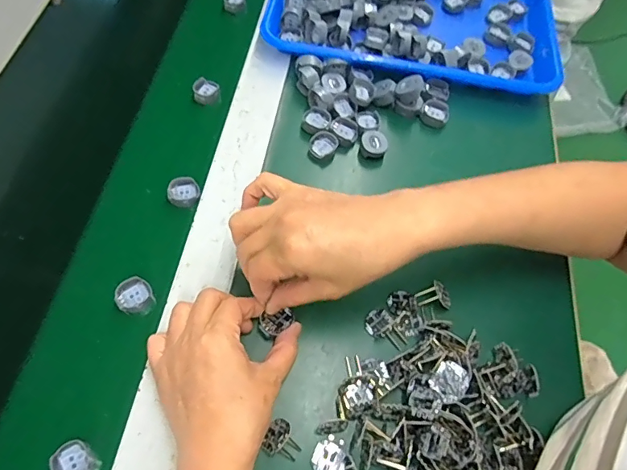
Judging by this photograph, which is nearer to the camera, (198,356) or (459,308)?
(198,356)

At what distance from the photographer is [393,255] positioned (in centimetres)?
30.8

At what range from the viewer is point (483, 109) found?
509 mm

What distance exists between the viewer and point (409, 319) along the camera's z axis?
0.384 meters

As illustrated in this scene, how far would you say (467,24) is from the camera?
1.861 feet

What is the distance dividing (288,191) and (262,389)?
14.2cm

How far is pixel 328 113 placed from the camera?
47.0 centimetres

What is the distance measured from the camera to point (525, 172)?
354 millimetres

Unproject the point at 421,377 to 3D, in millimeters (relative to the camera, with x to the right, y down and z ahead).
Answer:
(81, 107, 348)

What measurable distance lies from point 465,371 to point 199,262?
0.230m

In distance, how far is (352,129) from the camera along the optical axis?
465 millimetres

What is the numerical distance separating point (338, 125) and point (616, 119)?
144.5 cm

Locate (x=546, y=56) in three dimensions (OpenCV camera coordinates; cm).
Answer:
(26.2, -20.1, 52.8)

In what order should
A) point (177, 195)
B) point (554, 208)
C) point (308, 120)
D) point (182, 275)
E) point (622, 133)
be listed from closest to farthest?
point (554, 208), point (182, 275), point (177, 195), point (308, 120), point (622, 133)

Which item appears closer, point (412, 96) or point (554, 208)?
point (554, 208)

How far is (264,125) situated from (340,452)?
31.0 centimetres

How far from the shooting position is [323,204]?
0.323 m

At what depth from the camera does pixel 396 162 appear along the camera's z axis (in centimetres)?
46.7

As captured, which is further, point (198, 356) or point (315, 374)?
point (315, 374)

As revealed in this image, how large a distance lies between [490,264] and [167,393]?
28.7 centimetres

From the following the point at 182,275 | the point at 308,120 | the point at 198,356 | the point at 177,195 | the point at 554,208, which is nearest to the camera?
the point at 198,356

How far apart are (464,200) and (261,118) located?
23.7 centimetres

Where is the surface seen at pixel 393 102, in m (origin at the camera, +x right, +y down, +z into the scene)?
(0.083, -0.140, 0.485)
